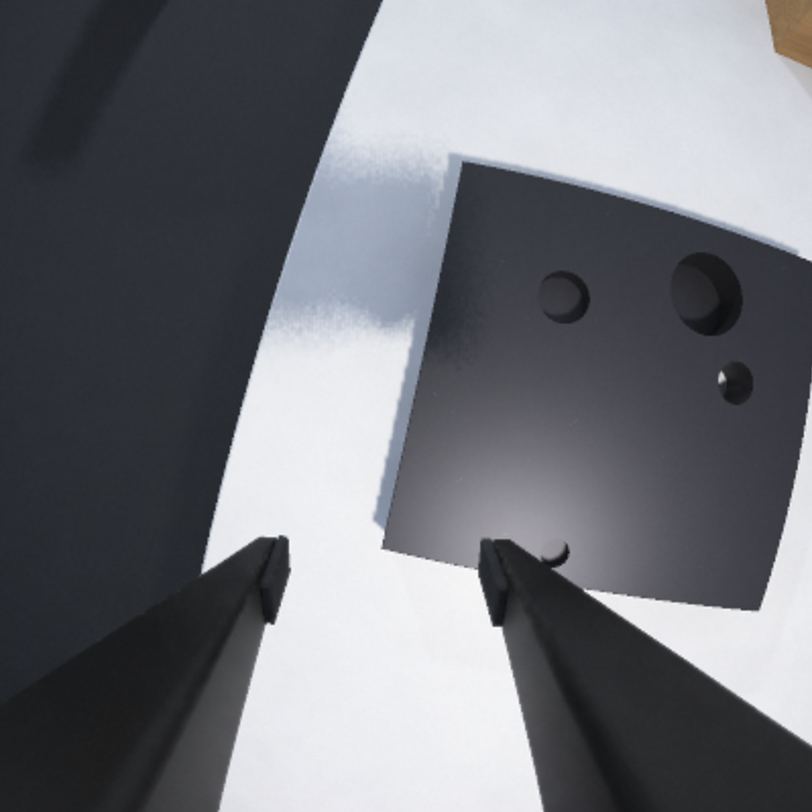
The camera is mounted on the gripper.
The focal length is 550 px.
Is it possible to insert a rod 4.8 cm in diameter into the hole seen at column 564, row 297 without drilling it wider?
no
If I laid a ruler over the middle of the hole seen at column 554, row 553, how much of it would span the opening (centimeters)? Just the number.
1.4
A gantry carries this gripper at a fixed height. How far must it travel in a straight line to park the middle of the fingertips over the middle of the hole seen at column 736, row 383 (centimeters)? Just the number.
16.1
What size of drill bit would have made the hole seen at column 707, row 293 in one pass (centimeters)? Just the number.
4.1
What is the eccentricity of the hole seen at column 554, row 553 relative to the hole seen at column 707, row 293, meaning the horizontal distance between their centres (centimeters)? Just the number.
14.3
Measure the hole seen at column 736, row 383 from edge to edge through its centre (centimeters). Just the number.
2.1
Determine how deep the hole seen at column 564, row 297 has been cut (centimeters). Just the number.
1.2
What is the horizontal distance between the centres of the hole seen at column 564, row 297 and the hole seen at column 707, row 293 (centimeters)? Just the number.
7.4
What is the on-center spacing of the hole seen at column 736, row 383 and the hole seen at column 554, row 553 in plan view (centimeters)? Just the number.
12.0
